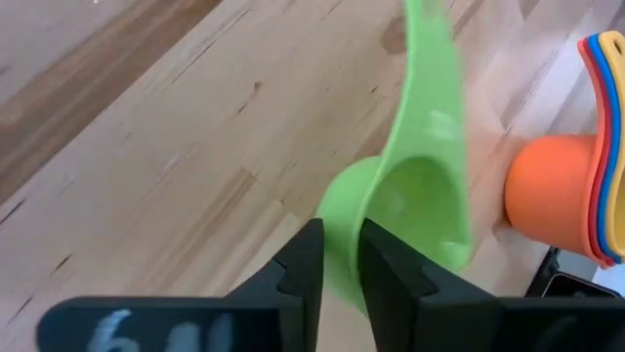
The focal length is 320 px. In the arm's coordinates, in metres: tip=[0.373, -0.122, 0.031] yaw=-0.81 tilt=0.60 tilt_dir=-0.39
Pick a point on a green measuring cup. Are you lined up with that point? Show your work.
Green measuring cup: at (410, 211)
Spot straight below the gripper: (343, 233)
Offset right in the picture: about 0.045 m
Offset up in the picture: about 0.000 m
Picture right, in the arm's axes = (cos(yaw), sin(yaw)) = (cos(-0.81), sin(-0.81)) = (0.689, -0.724)
Picture up, in the arm's axes = (-sin(yaw), cos(yaw)) = (0.724, 0.689)
Move = offset right * picture right + offset up * picture up = 0.045 * (0.689, -0.724) + 0.000 * (0.724, 0.689) = (0.031, -0.033) m
Goal = tip + move = (0.373, -0.122) + (0.031, -0.033) = (0.404, -0.155) m
Distance to move = sqrt(0.031^2 + (-0.033)^2) = 0.045 m
Lined up (within 0.02 m)? 0.045 >= 0.02, so no
